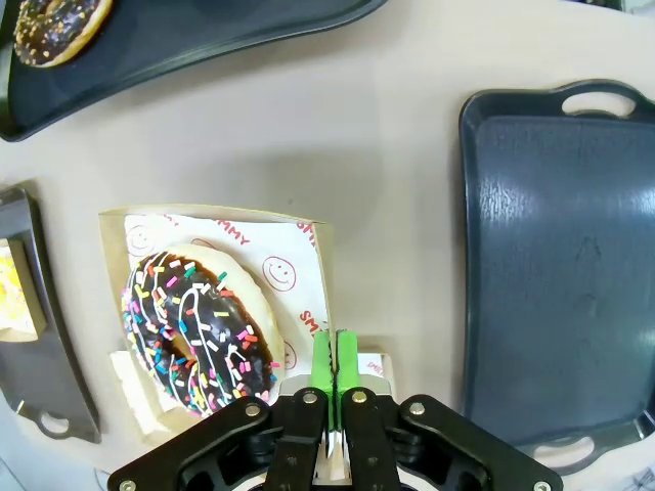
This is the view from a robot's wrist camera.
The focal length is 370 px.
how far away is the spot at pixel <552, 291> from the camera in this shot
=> Roughly 30.4 centimeters.
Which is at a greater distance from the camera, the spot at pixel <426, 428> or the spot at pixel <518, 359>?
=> The spot at pixel <518, 359>.
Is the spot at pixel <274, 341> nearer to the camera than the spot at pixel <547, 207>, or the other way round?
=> The spot at pixel <274, 341>.
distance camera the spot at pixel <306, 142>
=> Roughly 31.3 centimeters.
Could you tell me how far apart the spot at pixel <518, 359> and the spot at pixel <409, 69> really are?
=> Roughly 29.1 centimeters.
